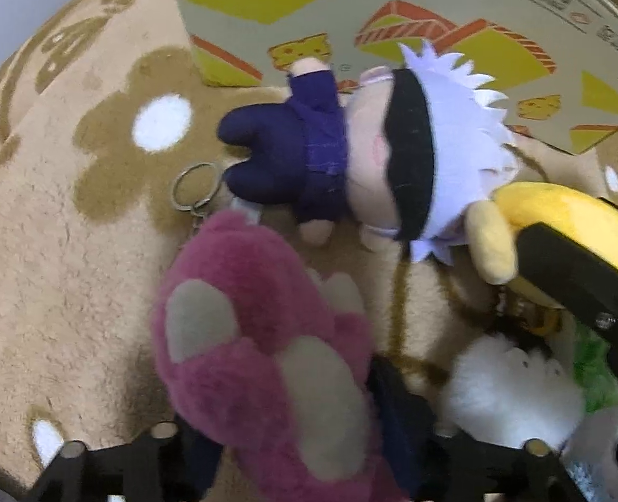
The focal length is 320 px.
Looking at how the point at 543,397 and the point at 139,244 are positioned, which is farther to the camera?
the point at 139,244

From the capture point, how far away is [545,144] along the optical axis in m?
0.160

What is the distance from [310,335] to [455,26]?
13.0 cm

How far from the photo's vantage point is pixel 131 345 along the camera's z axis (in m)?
0.112

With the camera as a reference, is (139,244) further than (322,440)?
Yes

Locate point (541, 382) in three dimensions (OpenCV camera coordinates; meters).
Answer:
(0.086, 0.045, 0.089)

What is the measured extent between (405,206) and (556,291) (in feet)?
0.188

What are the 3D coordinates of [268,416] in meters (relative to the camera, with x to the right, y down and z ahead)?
(-0.009, 0.036, 0.065)

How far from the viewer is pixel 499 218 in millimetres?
91

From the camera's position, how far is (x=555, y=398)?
3.37 inches

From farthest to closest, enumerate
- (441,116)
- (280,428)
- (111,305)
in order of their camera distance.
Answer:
(111,305)
(441,116)
(280,428)

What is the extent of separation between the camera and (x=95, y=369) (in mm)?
107

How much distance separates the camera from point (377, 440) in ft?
0.253

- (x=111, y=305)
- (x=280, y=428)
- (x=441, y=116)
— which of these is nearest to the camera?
(x=280, y=428)

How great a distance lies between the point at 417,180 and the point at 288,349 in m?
0.066

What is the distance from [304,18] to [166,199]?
0.315ft

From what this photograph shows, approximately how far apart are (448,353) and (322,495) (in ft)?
0.280

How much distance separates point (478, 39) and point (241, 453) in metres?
0.169

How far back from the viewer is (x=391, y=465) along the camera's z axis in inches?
2.78

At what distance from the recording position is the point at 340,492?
6.1 cm

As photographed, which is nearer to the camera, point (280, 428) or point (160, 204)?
point (280, 428)

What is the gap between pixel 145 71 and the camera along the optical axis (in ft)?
0.496

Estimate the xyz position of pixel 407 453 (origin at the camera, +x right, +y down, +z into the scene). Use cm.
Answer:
(2.5, 4.9, 6.5)
